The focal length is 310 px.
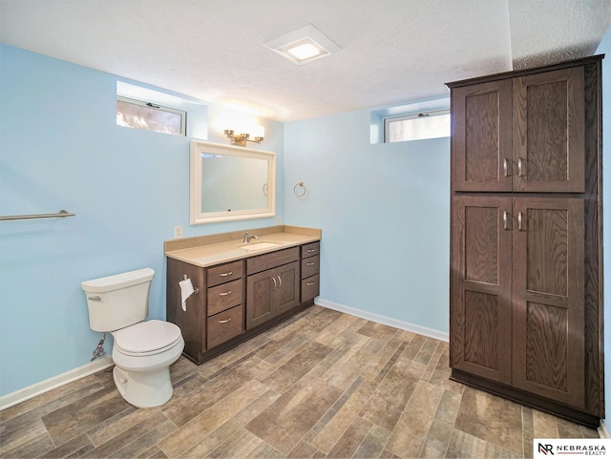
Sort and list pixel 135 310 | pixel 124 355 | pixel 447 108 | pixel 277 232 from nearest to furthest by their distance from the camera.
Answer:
pixel 124 355 → pixel 135 310 → pixel 447 108 → pixel 277 232

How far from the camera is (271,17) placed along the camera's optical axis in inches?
62.6

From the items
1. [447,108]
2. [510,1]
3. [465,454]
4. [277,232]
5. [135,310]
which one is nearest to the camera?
[510,1]

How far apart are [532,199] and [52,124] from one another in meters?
3.17

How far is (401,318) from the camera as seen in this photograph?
3.19m

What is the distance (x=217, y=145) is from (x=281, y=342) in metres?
2.03

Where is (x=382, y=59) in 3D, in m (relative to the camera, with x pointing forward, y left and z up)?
(2.08, -0.52, 1.15)

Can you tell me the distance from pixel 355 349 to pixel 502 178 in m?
1.80

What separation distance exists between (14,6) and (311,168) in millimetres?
2735

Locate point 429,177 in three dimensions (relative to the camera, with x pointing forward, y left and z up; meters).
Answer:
(2.93, -1.18, 0.50)

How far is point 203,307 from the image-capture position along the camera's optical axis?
245cm

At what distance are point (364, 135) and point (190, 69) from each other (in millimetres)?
1838

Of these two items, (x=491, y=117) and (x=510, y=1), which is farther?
(x=491, y=117)

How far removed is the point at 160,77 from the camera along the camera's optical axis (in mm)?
2406

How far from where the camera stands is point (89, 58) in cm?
208

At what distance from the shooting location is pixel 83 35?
179cm

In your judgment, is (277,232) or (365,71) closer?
(365,71)

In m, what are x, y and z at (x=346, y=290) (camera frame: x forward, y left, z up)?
(3.59, -0.47, -0.71)

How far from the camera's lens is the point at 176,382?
2.26 meters

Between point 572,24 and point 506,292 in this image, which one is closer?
point 572,24

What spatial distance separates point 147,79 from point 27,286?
1.72m

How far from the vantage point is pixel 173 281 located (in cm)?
270

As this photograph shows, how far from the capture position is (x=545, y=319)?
1.91 meters
